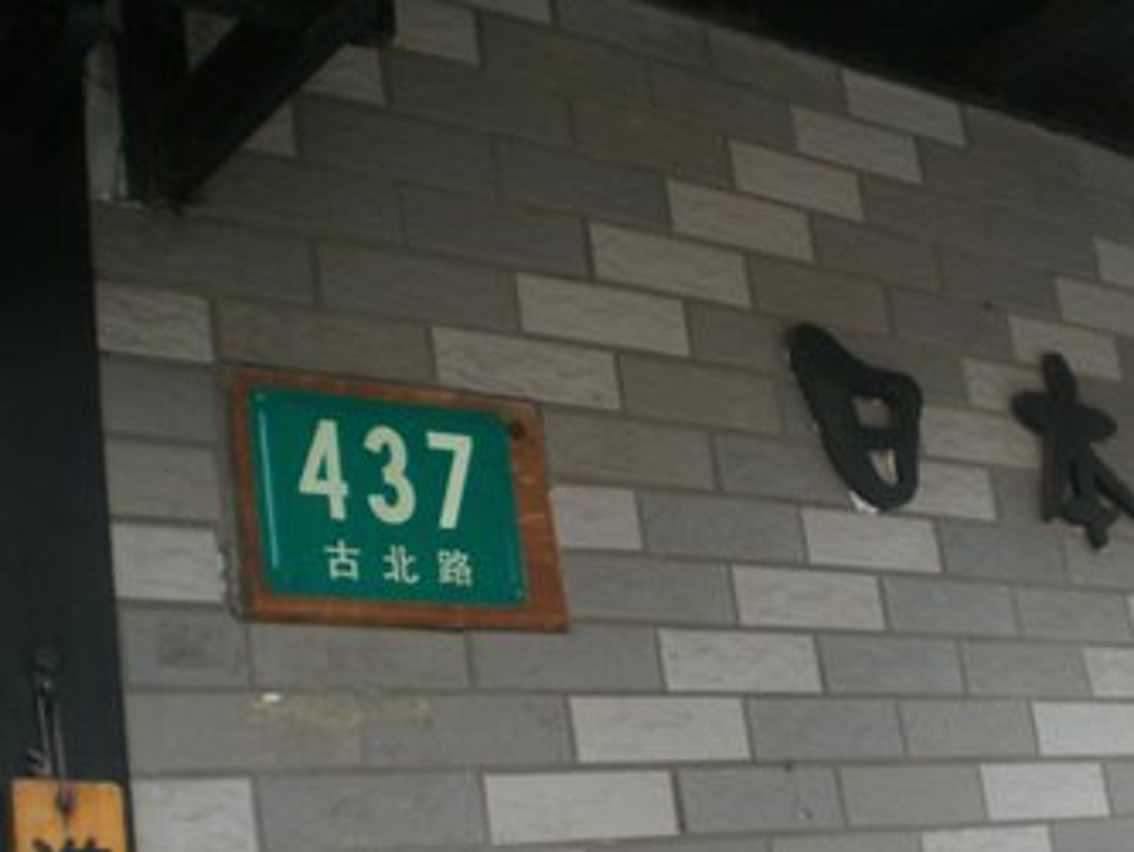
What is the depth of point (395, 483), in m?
1.511
